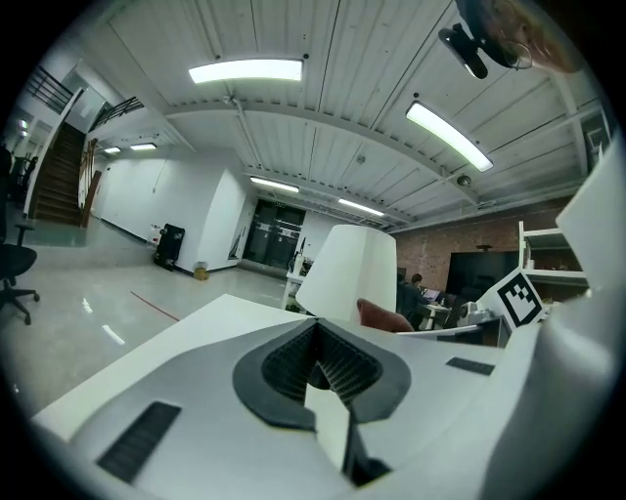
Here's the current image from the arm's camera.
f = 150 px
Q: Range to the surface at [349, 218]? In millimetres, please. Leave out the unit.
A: 4535
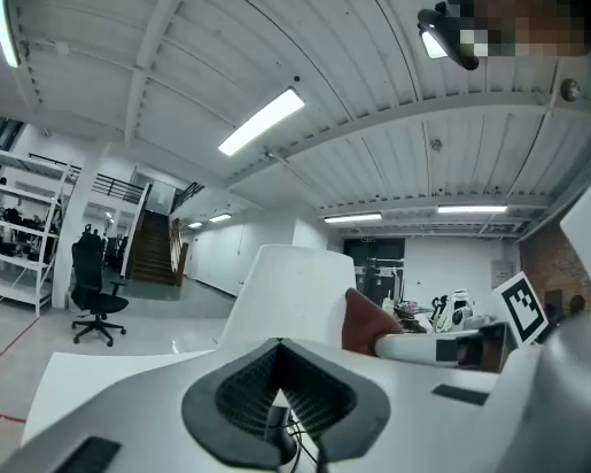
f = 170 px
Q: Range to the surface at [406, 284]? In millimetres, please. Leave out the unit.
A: 3745
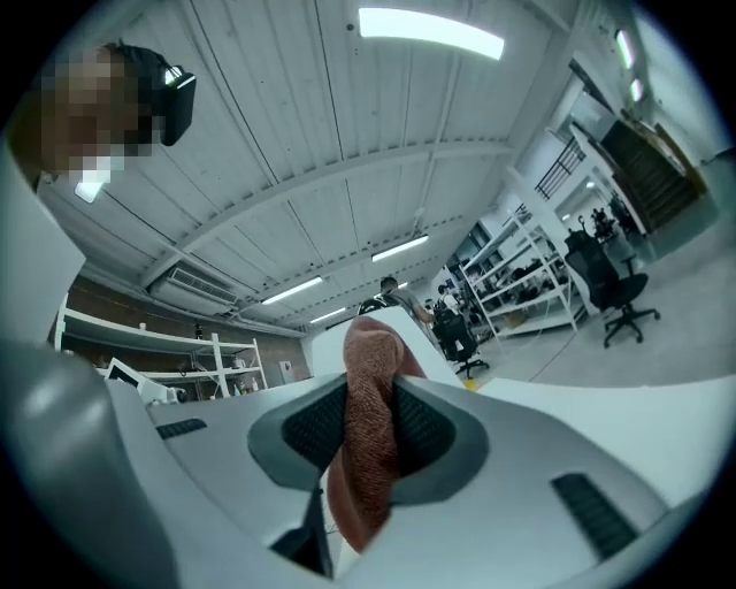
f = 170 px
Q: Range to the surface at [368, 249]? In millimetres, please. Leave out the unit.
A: 3554
